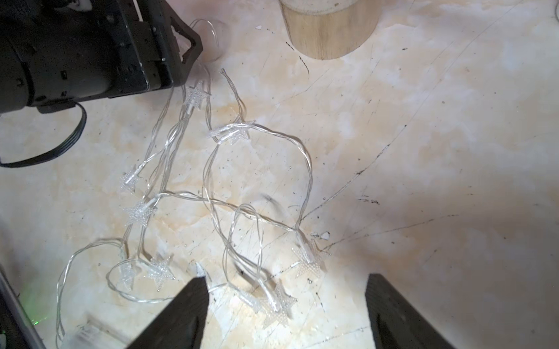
Of the spot at column 183, row 116 and the spot at column 514, row 303, the one farther from the camera is the spot at column 183, row 116.
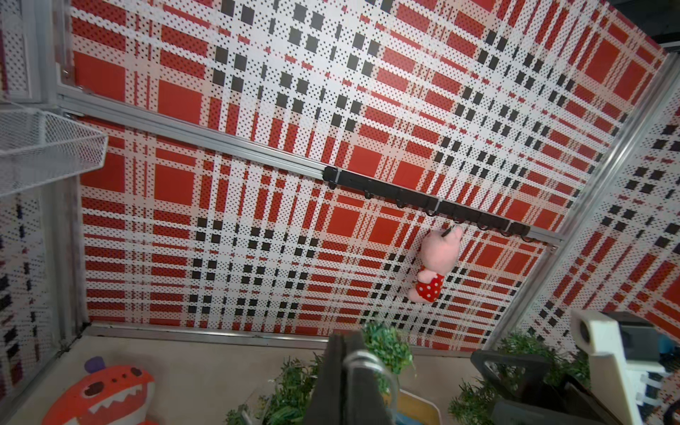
Of the spot at column 464, row 397 and the spot at column 419, row 403, the one farther from the camera is the spot at column 419, row 403.
